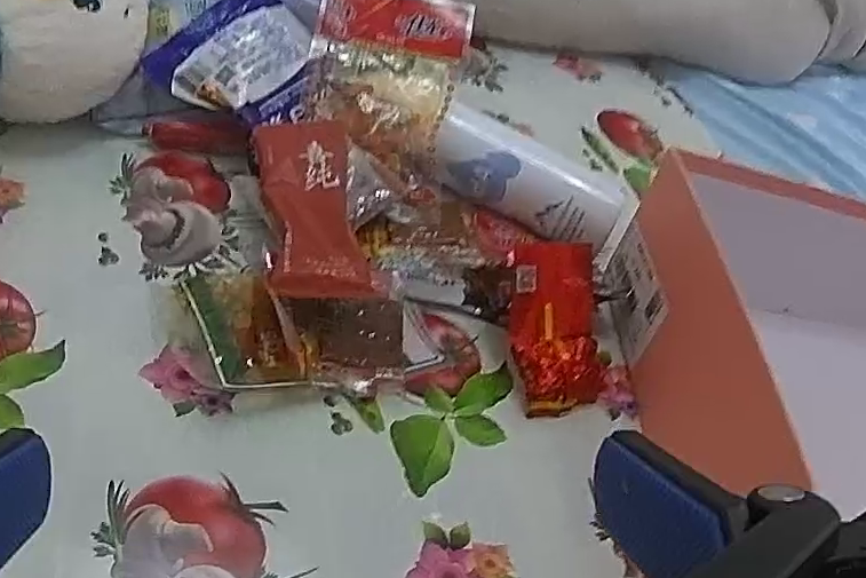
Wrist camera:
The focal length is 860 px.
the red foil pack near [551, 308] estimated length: 4 inches
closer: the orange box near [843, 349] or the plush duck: The plush duck
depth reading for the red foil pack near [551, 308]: 19 inches
